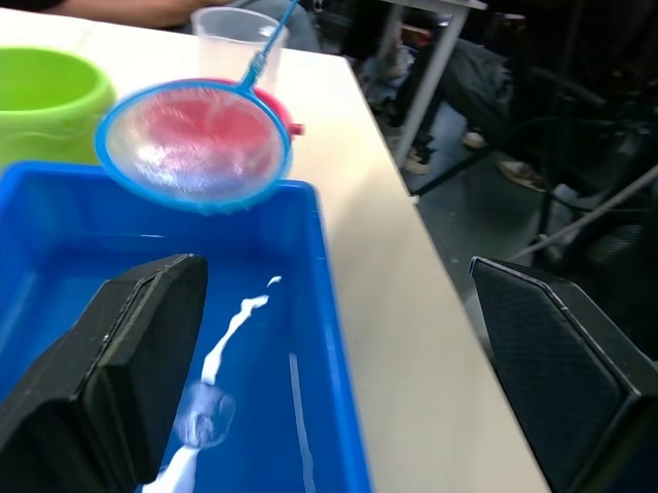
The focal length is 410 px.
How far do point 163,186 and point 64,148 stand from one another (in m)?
0.152

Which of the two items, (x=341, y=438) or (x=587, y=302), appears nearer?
(x=587, y=302)

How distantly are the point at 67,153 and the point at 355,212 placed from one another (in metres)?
0.246

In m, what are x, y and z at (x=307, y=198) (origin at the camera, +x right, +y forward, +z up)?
(-0.012, 0.262, 0.032)

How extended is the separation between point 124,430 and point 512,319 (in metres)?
0.074

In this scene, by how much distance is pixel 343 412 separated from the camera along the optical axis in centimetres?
17.9

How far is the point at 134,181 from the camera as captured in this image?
0.163 meters

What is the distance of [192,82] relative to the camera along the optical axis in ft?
0.657

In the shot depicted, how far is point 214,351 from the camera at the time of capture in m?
0.248

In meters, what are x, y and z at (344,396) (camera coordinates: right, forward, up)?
(0.008, 0.184, -0.068)

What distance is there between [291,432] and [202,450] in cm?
4.8

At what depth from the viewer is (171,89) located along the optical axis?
197mm

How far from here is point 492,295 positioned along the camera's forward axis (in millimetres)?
92

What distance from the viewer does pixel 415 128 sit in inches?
53.36

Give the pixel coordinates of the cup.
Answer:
(234, 37)

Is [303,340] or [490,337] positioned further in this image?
[303,340]

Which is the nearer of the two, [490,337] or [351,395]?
[490,337]

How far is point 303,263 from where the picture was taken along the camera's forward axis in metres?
0.260
